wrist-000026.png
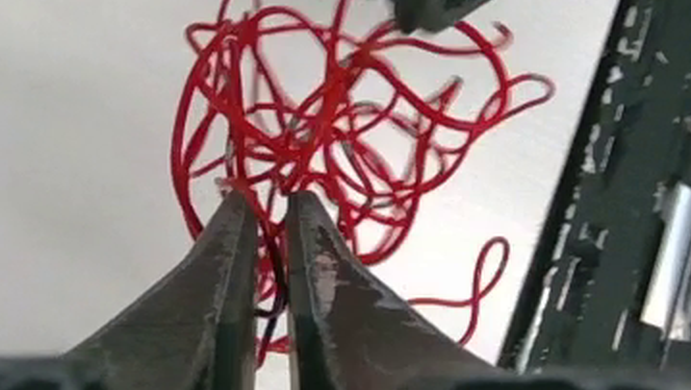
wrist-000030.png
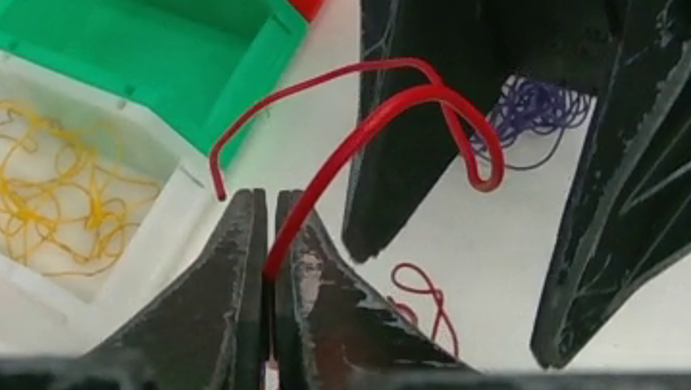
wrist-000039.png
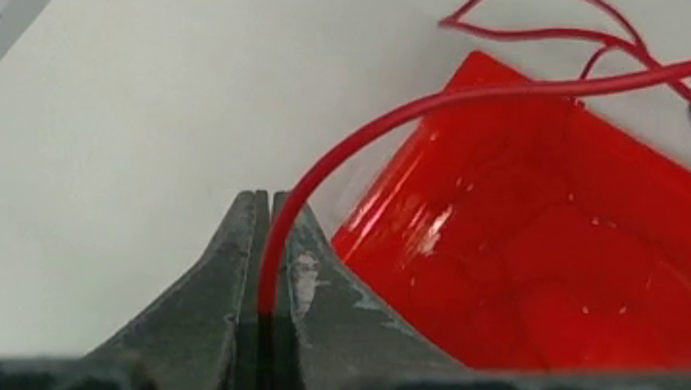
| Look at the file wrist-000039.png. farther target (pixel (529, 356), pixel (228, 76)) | Pixel (228, 76) |
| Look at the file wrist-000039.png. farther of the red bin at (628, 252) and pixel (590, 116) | The red bin at (628, 252) |
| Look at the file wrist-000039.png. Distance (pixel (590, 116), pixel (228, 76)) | 18.0 centimetres |
